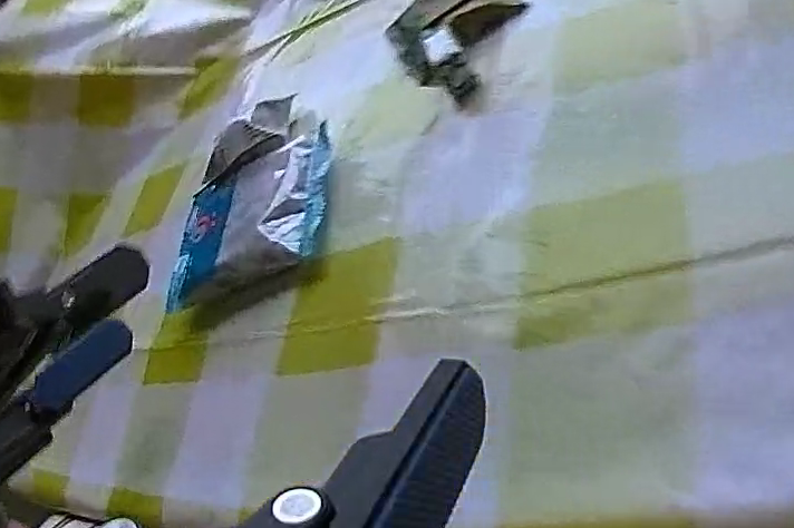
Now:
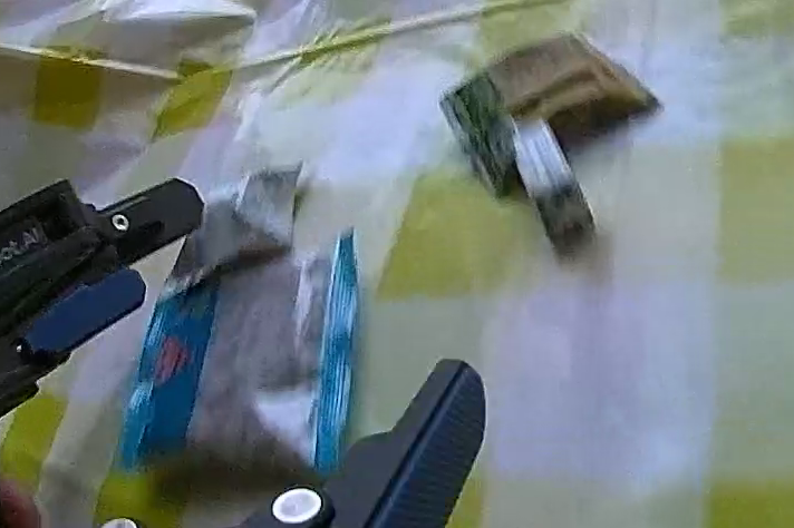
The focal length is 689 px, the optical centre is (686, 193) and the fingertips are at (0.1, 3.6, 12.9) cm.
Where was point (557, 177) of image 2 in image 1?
[452, 56]
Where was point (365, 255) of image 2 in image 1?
[334, 134]
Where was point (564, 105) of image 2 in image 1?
[460, 15]
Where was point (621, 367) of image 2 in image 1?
[494, 160]
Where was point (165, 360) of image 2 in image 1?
[200, 230]
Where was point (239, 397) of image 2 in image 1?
[250, 230]
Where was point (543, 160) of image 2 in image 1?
[443, 48]
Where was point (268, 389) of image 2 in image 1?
[270, 220]
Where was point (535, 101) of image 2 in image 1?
[442, 17]
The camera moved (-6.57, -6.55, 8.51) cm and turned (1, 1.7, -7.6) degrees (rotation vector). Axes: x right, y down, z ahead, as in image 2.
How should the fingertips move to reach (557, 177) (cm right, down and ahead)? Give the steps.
In image 1: (452, 56)
Lens distortion: too large to triangulate
Estimated depth ≈ 19.9 cm
Right of the camera = (x − centre x) × depth ÷ focal length = (557 − 686) × 19.9 ÷ 689 = -3.7 cm
Down from the camera = (y − centre y) × depth ÷ focal length = (177 − 193) × 19.9 ÷ 689 = -0.5 cm
Offset = (right, down, depth) − fingertips = (-3.7, -0.5, 19.9) − (0.1, 3.6, 12.9) = (-3.8, -4.1, 7.0) cm
Between the fingers? no
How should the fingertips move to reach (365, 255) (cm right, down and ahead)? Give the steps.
In image 1: (334, 134)
Lens distortion: too large to triangulate
Estimated depth ≈ 22.0 cm
Right of the camera ≈ -11.1 cm
Down from the camera ≈ 2.2 cm
Offset = (right, down, depth) − fingertips = (-11.1, 2.2, 22.0) − (0.1, 3.6, 12.9) = (-11.2, -1.4, 9.1) cm
Between the fingers? no
